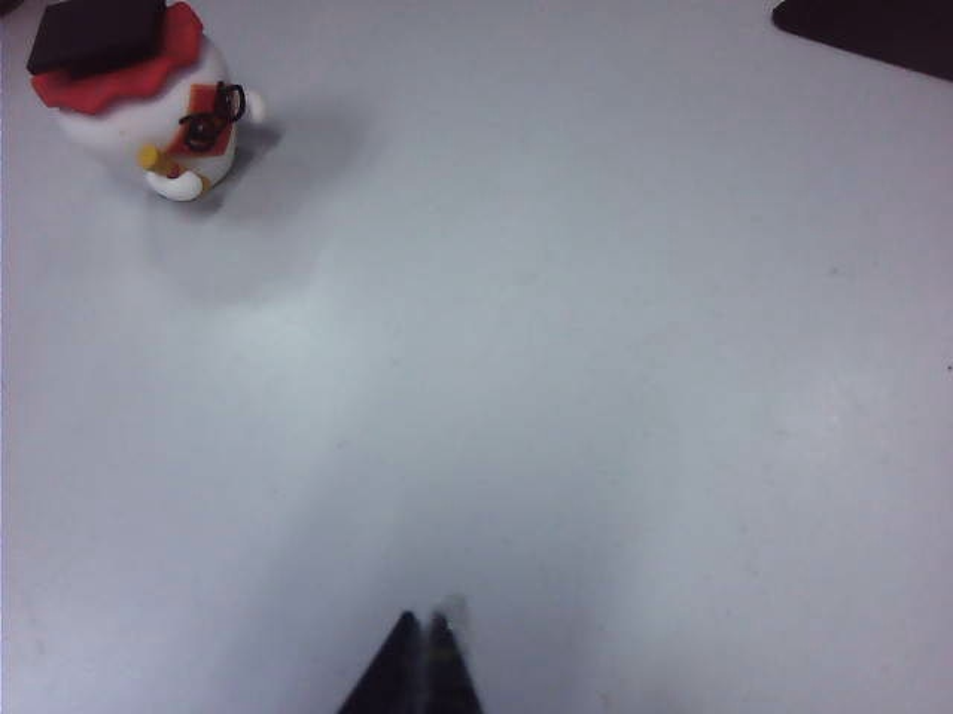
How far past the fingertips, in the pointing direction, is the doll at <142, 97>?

139 mm

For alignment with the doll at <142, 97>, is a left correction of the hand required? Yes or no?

yes

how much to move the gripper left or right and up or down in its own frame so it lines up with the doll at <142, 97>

92 mm to the left; 43 mm up

